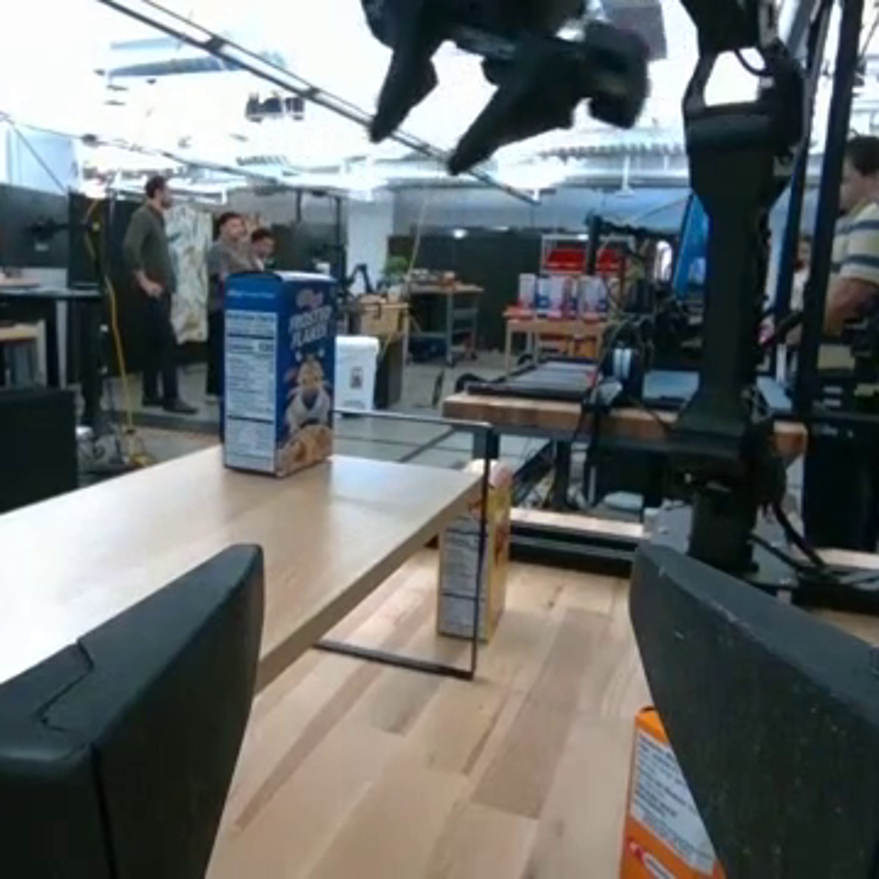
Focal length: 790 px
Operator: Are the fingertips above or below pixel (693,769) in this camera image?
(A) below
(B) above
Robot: B
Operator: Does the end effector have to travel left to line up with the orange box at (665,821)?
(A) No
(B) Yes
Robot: A
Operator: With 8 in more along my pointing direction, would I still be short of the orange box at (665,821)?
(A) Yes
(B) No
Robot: B
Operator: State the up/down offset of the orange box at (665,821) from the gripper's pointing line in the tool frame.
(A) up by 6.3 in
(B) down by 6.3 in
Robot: B
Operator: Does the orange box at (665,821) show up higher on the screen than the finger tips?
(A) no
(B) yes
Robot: A
